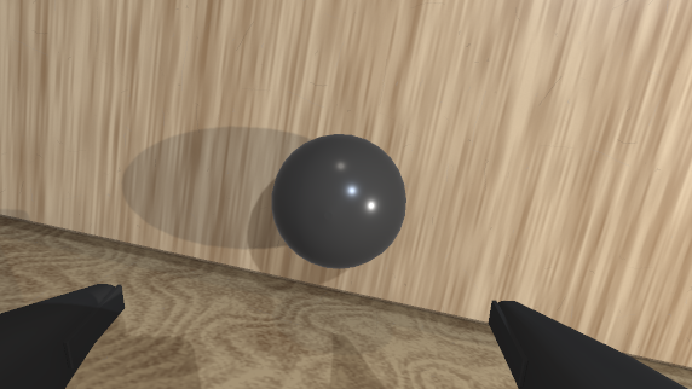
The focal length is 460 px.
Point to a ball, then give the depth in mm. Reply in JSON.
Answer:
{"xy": [339, 201], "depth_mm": 183}

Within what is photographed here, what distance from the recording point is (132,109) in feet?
0.826

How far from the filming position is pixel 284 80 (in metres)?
0.239

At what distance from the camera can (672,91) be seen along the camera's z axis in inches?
8.53

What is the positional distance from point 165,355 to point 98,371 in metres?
0.026

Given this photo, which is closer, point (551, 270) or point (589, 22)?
point (589, 22)

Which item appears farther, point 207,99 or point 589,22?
point 207,99

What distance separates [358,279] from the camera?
9.93 inches

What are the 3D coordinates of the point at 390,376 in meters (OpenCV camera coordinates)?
(0.020, 0.083, 0.209)

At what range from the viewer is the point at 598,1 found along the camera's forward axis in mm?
214

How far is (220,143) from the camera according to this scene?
0.249m

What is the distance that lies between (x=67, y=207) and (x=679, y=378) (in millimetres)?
365

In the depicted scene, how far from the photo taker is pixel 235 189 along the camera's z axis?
252mm

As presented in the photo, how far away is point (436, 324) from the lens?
0.891ft

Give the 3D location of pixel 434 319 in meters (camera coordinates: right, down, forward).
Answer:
(0.054, 0.076, 0.278)

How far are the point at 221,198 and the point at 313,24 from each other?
10.4cm

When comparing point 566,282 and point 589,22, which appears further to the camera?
point 566,282

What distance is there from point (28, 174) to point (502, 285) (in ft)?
0.898
